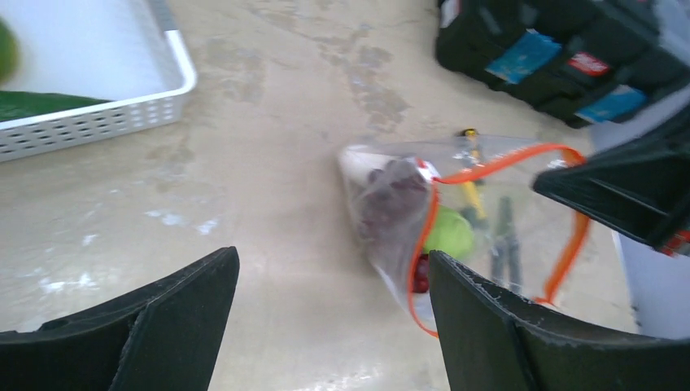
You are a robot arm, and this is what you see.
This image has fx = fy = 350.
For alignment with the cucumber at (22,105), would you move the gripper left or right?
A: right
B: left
B
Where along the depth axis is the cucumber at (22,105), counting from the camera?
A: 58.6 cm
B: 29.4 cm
B
